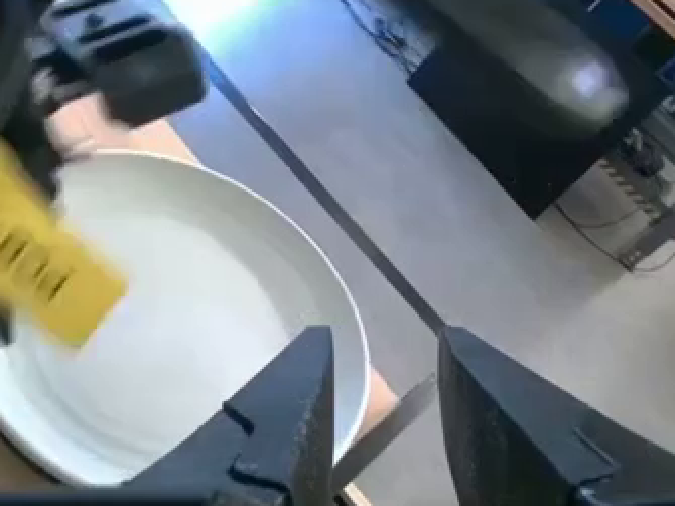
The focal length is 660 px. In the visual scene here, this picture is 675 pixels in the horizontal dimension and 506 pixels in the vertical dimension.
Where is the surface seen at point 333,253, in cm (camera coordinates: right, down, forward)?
(-1.2, -0.1, 201.7)

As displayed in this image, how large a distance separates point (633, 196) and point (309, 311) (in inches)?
127.02

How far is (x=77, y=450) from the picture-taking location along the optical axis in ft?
0.89

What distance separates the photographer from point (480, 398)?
8.5cm

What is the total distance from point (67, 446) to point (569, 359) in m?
2.23

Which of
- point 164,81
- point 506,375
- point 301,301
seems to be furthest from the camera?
point 301,301

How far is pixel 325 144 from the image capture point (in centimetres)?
235.5

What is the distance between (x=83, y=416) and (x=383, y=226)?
6.455ft

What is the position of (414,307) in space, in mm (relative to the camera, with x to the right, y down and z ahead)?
(239, 168, 2045)

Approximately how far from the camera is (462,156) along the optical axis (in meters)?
2.79

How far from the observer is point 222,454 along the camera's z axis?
0.209 ft

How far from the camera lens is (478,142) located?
9.162 feet

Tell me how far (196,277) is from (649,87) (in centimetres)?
241.0

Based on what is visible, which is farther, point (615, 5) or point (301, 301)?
point (615, 5)

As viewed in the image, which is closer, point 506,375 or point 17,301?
point 506,375

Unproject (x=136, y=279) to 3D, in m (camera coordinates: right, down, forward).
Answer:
(-0.105, 0.013, 0.340)

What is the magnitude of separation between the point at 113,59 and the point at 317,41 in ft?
9.08

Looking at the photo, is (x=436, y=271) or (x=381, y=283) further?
(x=436, y=271)

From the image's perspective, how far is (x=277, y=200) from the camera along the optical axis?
6.675 feet

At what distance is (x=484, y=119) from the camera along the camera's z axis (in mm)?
2757

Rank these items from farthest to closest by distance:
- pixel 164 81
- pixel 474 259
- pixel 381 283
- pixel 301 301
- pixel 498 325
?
pixel 474 259, pixel 498 325, pixel 381 283, pixel 301 301, pixel 164 81

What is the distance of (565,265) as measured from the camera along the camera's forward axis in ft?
8.69

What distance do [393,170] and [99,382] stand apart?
2.22 metres
